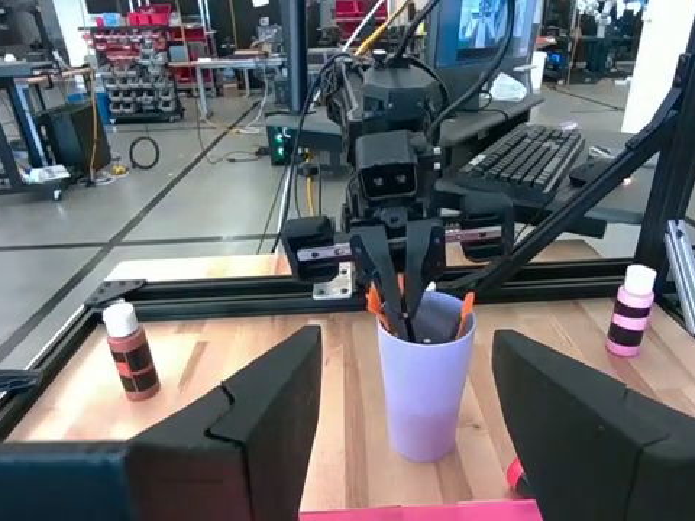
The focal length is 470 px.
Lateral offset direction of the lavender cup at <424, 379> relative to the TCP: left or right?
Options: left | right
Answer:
right
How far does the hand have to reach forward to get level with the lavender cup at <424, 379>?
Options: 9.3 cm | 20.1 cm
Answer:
20.1 cm
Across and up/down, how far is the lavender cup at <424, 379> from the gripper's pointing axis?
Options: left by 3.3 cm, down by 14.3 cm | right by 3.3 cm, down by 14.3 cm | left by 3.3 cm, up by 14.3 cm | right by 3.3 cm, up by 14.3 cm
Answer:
right by 3.3 cm, down by 14.3 cm
